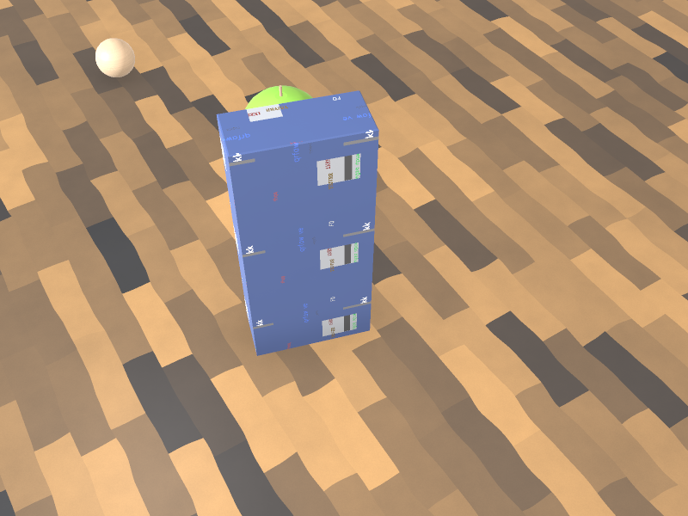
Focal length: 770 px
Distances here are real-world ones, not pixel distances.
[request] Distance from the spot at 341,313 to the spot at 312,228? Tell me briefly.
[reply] About 98mm apart.
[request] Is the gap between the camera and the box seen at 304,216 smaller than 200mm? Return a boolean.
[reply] False
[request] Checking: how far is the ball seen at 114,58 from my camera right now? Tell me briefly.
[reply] It's roughly 780mm from the lens.
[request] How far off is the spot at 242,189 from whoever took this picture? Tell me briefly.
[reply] Maybe 449mm.
